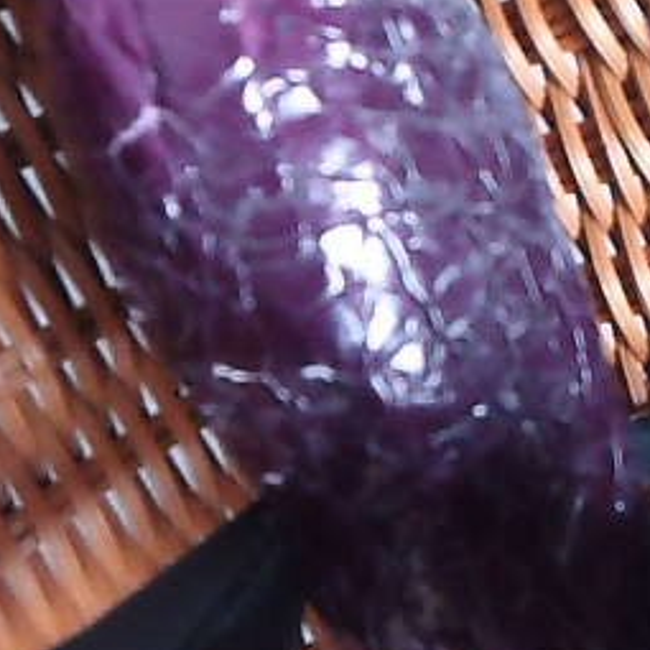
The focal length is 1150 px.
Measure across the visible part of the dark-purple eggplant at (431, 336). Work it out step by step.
Physical span: about 4.0 cm
Endpoints: (219, 439), (579, 265)
Span in pixels = sqrt((579 - 219)^2 + (439 - 265)^2) = 400 px
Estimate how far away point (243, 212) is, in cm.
9.8
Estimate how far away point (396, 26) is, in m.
0.10
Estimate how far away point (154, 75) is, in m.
0.10
